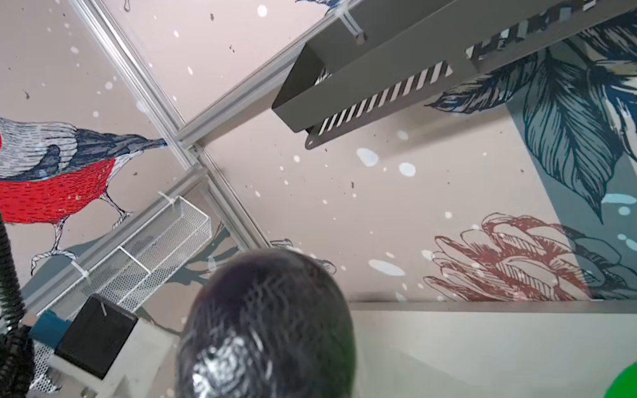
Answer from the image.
Q: Camera distance of the eggplant located at (265, 388) in centimetres?
A: 7.7 centimeters.
Q: is the point at (477, 351) further away than 100 centimeters from cam
A: No.
Q: Checking: how far is the point at (262, 238) from my camera right now in centimetres?
A: 90.4 centimeters.
